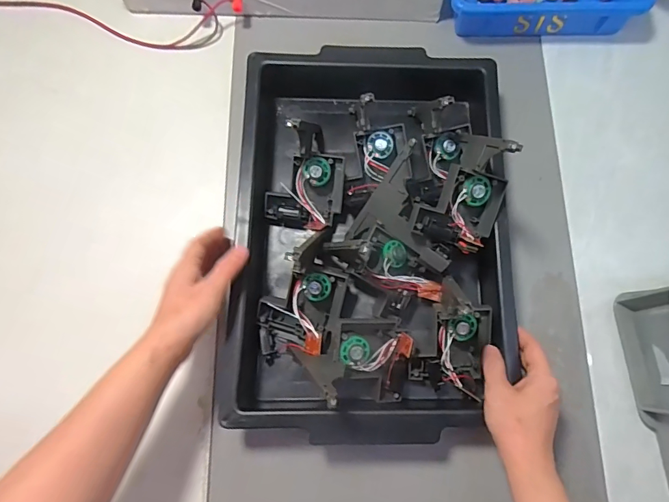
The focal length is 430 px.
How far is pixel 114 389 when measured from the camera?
0.346m

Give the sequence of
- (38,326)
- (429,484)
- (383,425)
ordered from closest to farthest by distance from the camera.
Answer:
(383,425)
(429,484)
(38,326)

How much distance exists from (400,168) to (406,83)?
0.135 m

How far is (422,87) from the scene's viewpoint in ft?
1.663

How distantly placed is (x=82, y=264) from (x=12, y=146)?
0.187 m

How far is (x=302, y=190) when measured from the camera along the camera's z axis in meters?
0.481

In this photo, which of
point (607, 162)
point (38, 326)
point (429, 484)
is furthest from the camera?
point (38, 326)

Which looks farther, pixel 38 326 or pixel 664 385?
pixel 38 326

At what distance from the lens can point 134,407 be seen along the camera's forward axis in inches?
13.76

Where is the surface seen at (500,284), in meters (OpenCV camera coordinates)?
(0.165, 0.033, 0.415)

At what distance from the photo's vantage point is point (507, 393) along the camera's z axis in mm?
359

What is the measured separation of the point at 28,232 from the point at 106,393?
1.375 feet

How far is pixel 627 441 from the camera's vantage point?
42.4cm

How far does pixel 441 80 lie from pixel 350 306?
28.1 cm

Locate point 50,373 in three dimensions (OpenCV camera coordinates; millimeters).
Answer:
(-423, 184, 699)

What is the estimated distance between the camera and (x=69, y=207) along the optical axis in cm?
67.5

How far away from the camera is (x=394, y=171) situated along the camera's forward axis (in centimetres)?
44.2

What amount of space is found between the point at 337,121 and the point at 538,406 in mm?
385

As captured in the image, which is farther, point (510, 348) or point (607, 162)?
point (607, 162)

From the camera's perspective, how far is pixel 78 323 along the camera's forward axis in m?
0.727

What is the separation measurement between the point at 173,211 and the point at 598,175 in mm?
640

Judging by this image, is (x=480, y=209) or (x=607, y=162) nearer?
(x=480, y=209)

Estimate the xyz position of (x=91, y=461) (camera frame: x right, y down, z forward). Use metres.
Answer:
(-0.170, 0.149, 0.326)
